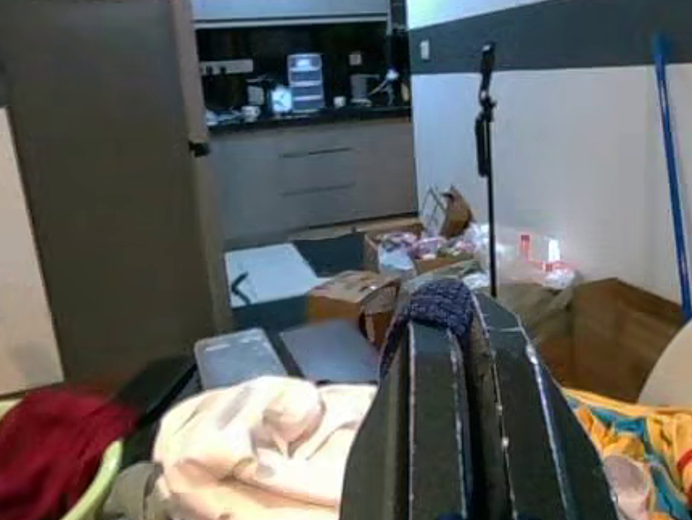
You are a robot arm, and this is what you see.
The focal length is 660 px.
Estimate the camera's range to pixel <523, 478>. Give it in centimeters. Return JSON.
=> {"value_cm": 6.7}
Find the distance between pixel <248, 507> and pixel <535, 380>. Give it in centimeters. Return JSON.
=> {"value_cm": 35.1}
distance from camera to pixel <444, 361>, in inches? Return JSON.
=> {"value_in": 3.4}
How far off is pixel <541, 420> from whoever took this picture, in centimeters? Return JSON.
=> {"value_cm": 7.4}
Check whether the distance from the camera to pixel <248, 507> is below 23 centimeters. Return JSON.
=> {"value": false}
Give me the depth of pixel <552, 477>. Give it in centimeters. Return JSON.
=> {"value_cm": 6.8}
